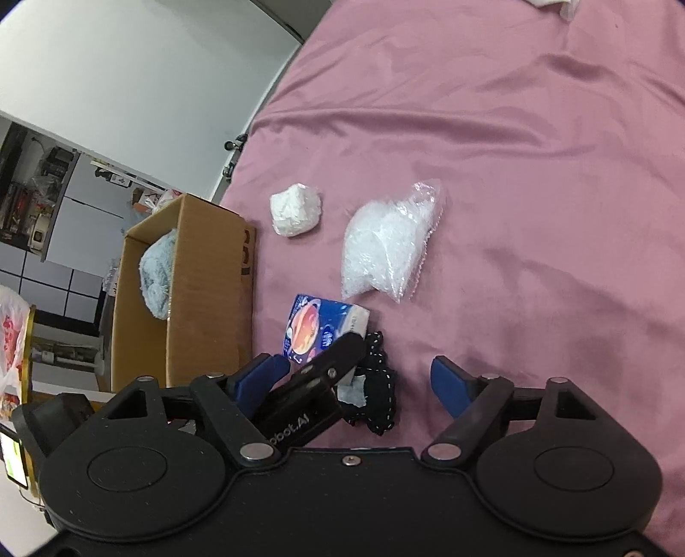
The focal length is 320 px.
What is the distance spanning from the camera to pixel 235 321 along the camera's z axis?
0.272 m

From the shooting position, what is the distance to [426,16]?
24.2 cm

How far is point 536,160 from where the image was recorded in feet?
0.526

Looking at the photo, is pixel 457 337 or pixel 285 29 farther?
pixel 285 29

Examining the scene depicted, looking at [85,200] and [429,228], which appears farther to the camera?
[85,200]

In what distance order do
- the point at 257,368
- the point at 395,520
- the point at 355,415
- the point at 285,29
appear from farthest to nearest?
1. the point at 285,29
2. the point at 355,415
3. the point at 257,368
4. the point at 395,520

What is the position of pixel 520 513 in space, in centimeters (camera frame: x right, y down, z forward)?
(2.7, 3.7, 3.6)

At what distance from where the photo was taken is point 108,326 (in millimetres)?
2063

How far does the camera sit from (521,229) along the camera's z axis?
160 mm

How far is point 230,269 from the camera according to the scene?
0.906 ft

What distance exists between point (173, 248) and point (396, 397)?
0.828ft

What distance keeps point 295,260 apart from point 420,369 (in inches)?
5.77

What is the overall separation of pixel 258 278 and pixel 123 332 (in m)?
0.181

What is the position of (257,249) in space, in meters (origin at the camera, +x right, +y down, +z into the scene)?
(-0.095, -0.034, 0.313)

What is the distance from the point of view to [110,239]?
180.3 cm

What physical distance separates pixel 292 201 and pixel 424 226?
11.8cm

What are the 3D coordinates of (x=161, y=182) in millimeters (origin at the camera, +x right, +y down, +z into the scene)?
(-742, -395, 1052)

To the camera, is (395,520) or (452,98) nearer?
(395,520)

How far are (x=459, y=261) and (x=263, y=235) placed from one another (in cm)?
20.3

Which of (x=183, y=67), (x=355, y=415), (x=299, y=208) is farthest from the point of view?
(x=183, y=67)

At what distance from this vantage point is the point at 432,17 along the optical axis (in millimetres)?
237

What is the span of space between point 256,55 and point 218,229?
1.278 metres

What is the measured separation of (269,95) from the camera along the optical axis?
120.9cm
